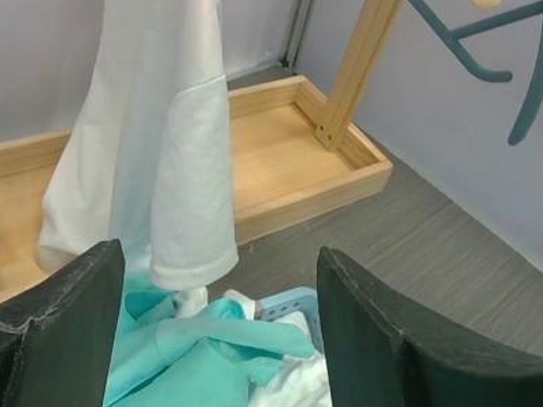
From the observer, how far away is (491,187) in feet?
2.808

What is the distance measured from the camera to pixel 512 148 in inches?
31.83

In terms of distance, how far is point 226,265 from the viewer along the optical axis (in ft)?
1.224

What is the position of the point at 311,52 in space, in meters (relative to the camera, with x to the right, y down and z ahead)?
(0.076, -0.287, 1.026)

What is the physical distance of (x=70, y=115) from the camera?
2.578 feet

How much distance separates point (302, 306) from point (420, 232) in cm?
28.3

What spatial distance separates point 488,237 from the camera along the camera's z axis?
0.808 metres

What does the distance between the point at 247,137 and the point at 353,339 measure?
2.437ft

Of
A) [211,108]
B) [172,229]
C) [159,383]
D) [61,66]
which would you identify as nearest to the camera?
[211,108]

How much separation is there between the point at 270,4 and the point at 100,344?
35.34 inches

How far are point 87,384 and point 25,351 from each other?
3.8 cm

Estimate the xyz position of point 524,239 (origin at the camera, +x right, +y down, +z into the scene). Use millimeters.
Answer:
(384, 54, 850)

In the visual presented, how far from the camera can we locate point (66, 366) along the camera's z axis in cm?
9.5

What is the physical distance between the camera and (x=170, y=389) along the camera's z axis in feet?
1.216

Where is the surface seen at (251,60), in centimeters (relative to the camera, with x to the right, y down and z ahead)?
(-3.8, -26.7, 100.1)

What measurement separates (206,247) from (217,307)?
0.150 m

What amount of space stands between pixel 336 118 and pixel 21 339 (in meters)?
0.765

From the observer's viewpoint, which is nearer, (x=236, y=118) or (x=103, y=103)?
(x=103, y=103)

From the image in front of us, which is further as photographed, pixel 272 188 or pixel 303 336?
pixel 272 188

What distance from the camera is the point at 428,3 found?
2.669 feet

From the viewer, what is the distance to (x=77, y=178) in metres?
0.604

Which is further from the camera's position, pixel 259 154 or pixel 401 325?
pixel 259 154

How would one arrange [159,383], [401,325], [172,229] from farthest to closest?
[159,383] → [172,229] → [401,325]
